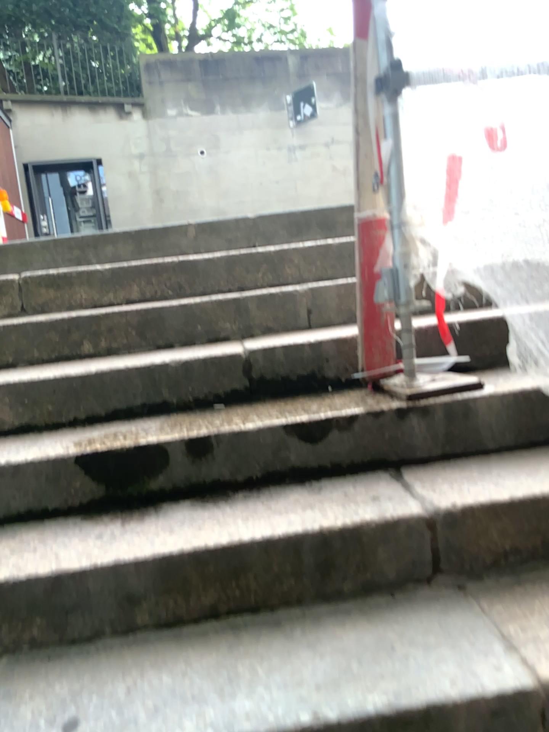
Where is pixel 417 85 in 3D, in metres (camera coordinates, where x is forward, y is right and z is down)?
(1.60, 0.38, -0.72)

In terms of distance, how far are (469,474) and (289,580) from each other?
0.52 metres

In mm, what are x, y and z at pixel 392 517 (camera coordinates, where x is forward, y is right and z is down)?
(1351, 265, 357)

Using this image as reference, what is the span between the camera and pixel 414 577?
137 centimetres

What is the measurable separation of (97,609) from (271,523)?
0.42 metres

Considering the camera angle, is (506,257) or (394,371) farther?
(394,371)

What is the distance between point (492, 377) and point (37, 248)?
2.02 m

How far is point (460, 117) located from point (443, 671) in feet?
3.92

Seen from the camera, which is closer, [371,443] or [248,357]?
[371,443]

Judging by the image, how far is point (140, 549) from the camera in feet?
4.36

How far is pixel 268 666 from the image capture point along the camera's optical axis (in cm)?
112

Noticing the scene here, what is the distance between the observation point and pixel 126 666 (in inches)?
46.0

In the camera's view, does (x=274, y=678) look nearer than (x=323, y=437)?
Yes

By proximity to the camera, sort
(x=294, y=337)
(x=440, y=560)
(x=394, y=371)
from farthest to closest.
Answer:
(x=294, y=337) → (x=394, y=371) → (x=440, y=560)

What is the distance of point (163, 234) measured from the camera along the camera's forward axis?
2652 mm

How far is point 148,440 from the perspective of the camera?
5.39 feet

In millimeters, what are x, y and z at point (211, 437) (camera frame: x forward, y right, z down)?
(1642, -167, 216)

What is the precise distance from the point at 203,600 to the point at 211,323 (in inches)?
41.5

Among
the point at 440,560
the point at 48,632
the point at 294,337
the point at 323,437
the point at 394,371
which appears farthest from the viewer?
the point at 294,337

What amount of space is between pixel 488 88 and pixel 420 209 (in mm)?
419

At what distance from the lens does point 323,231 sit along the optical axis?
8.65 ft

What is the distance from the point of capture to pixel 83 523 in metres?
1.46

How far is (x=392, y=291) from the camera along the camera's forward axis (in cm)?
184
